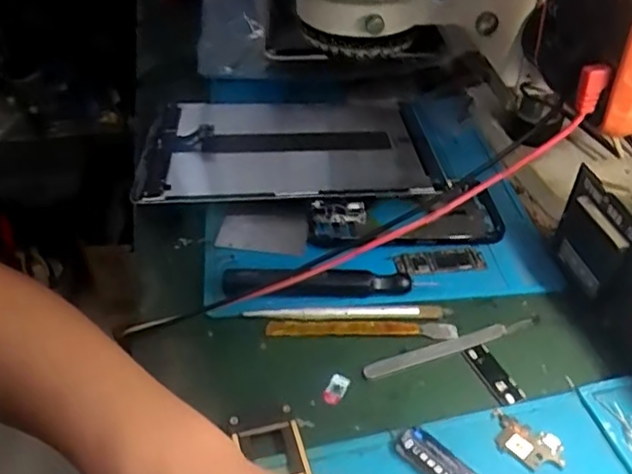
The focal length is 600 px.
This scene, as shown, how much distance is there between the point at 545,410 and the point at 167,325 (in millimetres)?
229

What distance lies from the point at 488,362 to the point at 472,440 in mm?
57

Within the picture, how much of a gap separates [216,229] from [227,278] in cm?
6.2

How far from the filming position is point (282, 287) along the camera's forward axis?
373 mm

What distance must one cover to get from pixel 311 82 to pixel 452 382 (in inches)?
13.26

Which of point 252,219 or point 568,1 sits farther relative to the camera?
point 252,219

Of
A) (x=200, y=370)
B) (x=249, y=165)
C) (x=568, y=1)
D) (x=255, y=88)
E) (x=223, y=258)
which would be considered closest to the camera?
(x=568, y=1)

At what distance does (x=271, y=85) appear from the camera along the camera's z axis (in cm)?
57.5

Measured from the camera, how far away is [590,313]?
14.88 inches

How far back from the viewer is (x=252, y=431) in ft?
1.052

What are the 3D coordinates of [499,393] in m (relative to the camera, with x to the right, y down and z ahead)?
(0.106, 0.091, 0.348)

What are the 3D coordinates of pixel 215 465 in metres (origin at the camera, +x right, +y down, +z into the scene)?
(-0.040, 0.091, 0.240)

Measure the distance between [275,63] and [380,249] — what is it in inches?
9.33

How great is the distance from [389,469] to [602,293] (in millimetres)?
170

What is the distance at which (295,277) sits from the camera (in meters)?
0.366

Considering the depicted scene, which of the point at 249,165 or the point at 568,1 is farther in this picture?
the point at 249,165

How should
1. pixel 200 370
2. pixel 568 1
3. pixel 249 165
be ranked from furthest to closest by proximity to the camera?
pixel 249 165
pixel 200 370
pixel 568 1

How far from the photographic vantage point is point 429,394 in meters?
0.350

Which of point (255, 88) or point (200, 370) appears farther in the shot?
point (255, 88)

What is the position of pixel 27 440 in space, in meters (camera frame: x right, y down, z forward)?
(-0.532, 0.376, 1.109)

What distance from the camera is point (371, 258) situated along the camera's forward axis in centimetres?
43.4

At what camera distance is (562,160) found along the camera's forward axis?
0.482m

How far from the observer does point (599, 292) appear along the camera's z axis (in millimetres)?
367
